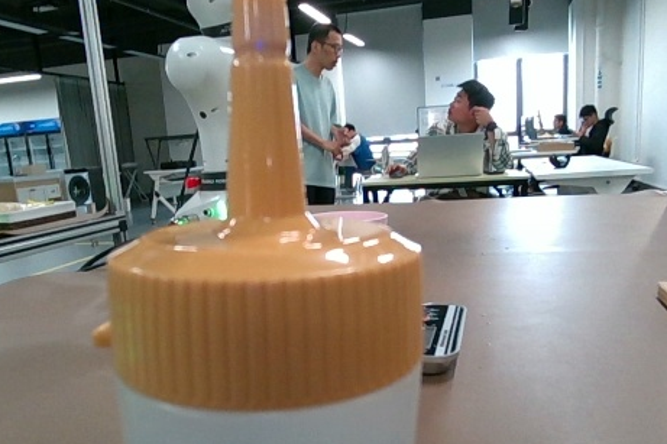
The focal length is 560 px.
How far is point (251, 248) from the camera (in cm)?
8.3
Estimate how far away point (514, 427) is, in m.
0.363
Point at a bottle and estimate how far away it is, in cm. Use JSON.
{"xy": [262, 340], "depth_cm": 7.4}
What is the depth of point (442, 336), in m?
0.481
